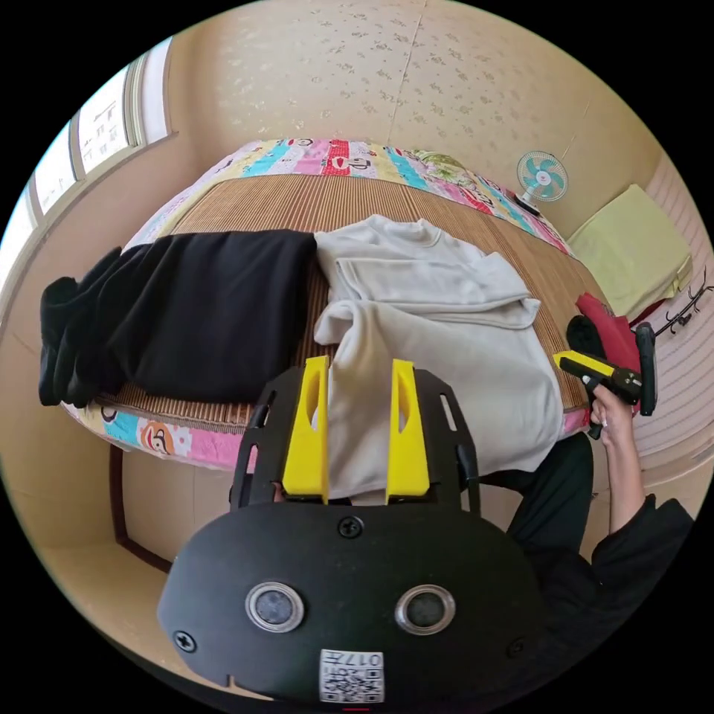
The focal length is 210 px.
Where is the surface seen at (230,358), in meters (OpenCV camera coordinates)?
(-0.149, -0.008, 0.217)

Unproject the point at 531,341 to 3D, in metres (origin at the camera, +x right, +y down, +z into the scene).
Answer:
(0.354, -0.049, 0.347)

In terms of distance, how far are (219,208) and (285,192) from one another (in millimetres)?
203

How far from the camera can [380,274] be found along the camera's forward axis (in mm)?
321

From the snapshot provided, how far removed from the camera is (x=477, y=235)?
21.57 inches

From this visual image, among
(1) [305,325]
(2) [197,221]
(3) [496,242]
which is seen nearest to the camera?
(1) [305,325]

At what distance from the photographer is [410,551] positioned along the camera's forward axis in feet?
0.13

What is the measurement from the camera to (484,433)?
0.27 metres

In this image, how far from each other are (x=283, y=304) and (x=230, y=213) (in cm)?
46.5

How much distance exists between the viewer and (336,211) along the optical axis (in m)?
0.46

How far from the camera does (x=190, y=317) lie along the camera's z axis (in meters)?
0.23

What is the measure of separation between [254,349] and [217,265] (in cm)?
18.0

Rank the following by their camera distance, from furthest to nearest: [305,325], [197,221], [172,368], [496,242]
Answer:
[496,242]
[197,221]
[305,325]
[172,368]

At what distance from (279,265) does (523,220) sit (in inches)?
52.33

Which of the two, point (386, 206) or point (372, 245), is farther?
point (386, 206)

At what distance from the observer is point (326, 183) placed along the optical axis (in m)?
0.54

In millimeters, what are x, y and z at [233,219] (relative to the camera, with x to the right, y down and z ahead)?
(-327, -375, 411)

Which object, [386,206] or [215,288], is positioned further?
[386,206]

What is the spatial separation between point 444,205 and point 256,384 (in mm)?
833

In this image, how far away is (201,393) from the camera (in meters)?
0.20

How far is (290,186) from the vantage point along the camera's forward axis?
511 mm

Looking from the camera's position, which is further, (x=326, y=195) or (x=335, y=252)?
(x=326, y=195)

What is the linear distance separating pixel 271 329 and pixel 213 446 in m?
0.17
